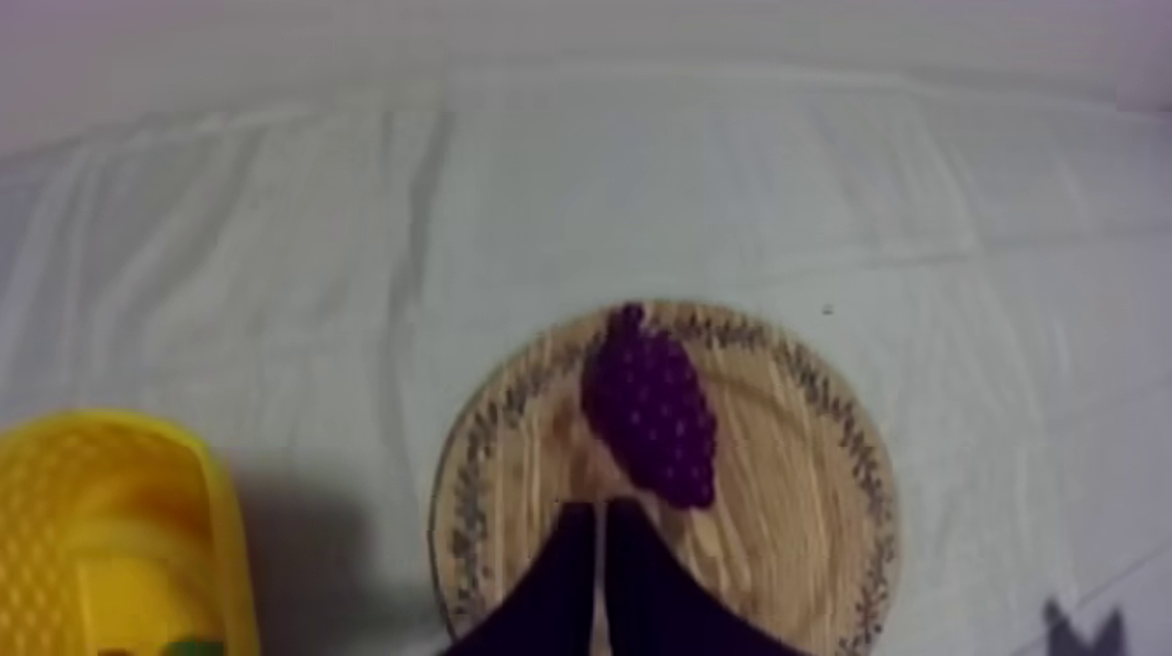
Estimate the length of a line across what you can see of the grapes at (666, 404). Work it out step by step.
Physical size ≈ 7.8 cm
Edges: (611, 450), (698, 380)
Apparent size = √((698 - 611)² + (450 - 380)²) = 112 px
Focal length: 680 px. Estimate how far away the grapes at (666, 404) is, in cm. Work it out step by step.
Distance from the camera = focal length × physical size / apparent size = 680 × 7.8 / 112 = 47.4 cm
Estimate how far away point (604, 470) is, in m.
0.473
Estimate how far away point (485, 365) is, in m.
0.488
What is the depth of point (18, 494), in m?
0.300
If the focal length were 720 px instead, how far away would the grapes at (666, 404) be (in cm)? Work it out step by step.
Distance from the camera = focal length × physical size / apparent size = 720 × 7.8 / 112 = 50.1 cm
